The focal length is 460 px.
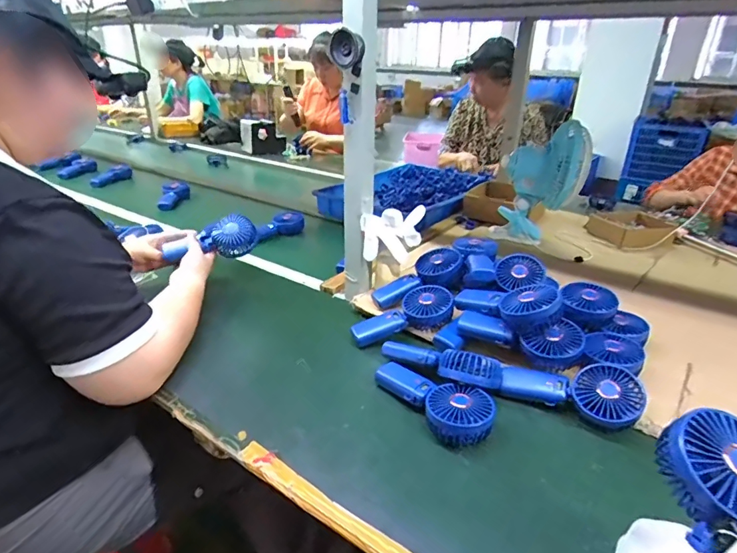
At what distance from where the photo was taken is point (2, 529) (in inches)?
24.47

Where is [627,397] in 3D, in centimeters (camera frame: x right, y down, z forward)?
(34.0, 16.0, 60.5)

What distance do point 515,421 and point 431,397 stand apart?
0.126 metres

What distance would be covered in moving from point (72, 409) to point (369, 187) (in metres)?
0.570

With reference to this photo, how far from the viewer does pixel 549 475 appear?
1.858ft

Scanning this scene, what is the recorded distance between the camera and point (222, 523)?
3.761 feet

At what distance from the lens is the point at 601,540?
0.481 meters

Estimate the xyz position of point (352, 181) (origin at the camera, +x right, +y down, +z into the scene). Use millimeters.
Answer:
(-29, -171, 828)

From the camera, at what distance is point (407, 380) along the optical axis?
664 mm

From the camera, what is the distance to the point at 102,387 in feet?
2.023

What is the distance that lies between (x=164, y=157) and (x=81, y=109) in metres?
2.127

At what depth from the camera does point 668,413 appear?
62.8 centimetres

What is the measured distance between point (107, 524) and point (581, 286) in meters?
0.830

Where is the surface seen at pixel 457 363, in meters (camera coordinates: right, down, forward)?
(0.126, 0.123, 0.648)

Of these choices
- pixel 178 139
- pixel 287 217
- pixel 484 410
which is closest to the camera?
pixel 484 410

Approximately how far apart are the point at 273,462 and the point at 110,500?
1.052ft

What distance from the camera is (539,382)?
0.657 meters

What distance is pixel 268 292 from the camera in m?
0.980

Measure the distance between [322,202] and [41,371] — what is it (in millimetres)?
939

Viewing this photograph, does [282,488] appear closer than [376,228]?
Yes

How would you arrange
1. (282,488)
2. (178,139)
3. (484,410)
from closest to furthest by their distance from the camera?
(282,488) → (484,410) → (178,139)

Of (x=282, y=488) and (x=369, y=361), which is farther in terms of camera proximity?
(x=369, y=361)

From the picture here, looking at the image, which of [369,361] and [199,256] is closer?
[369,361]
